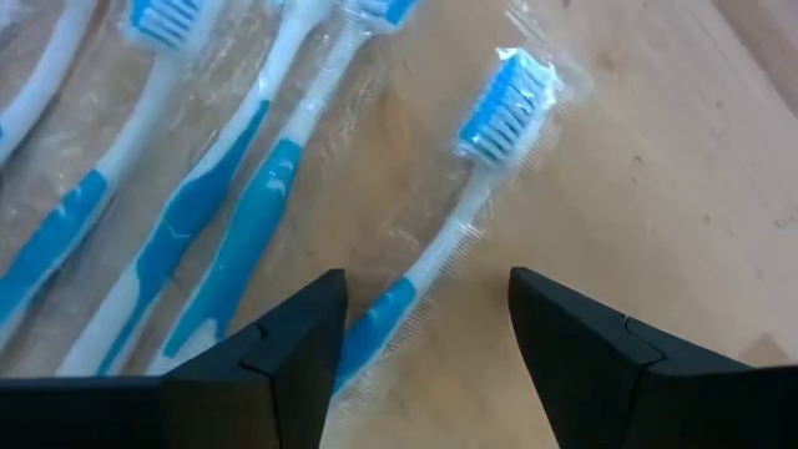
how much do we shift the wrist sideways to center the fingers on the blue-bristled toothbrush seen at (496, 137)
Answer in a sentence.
Seen from the wrist camera, the blue-bristled toothbrush seen at (496, 137) is offset from the fingertips by 1.4 centimetres right.

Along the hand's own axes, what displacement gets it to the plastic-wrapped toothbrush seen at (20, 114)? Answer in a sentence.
The displacement from the fingertips to the plastic-wrapped toothbrush seen at (20, 114) in the end-effector frame is 10.1 centimetres left, 4.6 centimetres up and 0.3 centimetres forward.

